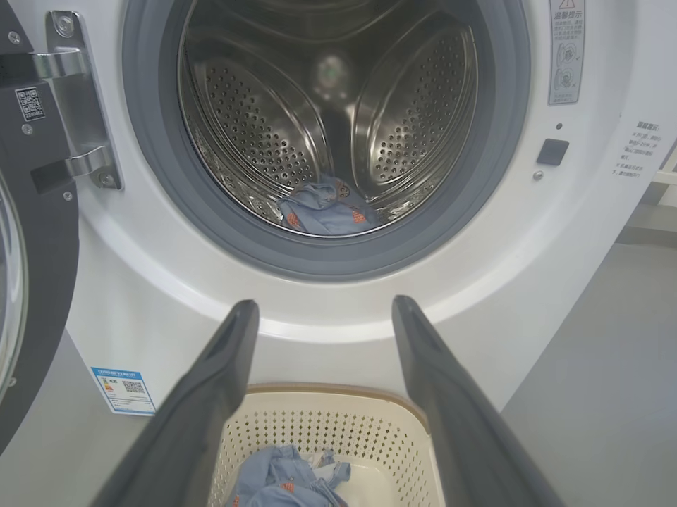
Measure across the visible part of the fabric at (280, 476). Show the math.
Real size ≈ 14.8 cm
Opposite edges: (238, 476), (349, 476)
Size in the image = 349 − 238 = 111 px
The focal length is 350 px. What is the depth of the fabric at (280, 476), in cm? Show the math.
Distance from the camera = focal length × real size ÷ size in the image = 350 × 14.8 ÷ 111 = 46.7 cm
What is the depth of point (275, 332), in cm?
40.7
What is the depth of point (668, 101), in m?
0.259
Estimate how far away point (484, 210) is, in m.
0.336
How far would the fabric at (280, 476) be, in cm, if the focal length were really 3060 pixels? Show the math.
Distance from the camera = focal length × real size ÷ size in the image = 3060 × 14.8 ÷ 111 = 408.0 cm
